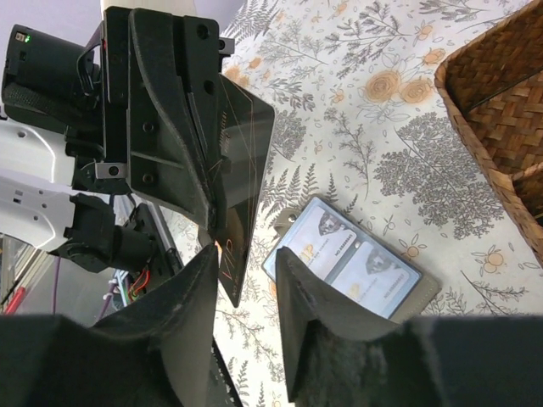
Q1. How far away does pixel [260, 149] sit from the point where this was shot? [metres] Roughly is fine.
A1. 0.13

Q2. depth from camera for pixel [293, 78]
[metres] Roughly is fine.
A2. 0.50

Q3. Is the distance from the camera to pixel [333, 54] greater than the distance to pixel [128, 43]? Answer yes or no.
A3. yes

Q4. Please tell me the depth of pixel [328, 225] as seen from the camera. [metres] Roughly is fine.
A4. 0.37

Q5. distance camera pixel [66, 270]
[metres] Roughly is fine.
A5. 0.72

Q6. Distance of pixel [390, 220] from the lens? [metres] Roughly is fine.
A6. 0.35

Q7. How distant is pixel [66, 270] from pixel [328, 225]? [metres] Roughly is fine.
A7. 0.60

